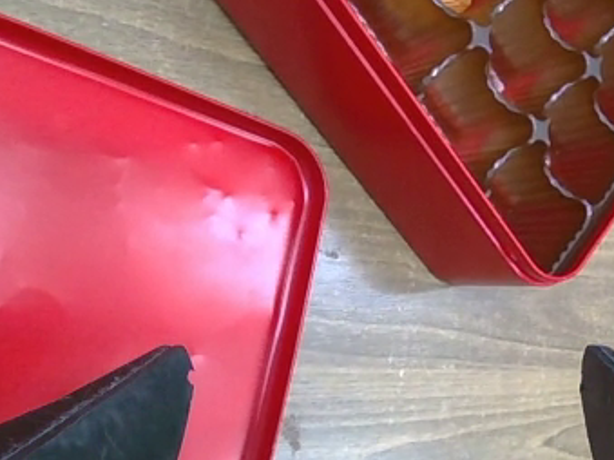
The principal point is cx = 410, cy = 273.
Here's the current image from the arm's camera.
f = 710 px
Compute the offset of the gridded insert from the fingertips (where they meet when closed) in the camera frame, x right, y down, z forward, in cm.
(6.7, -9.9, 15.2)
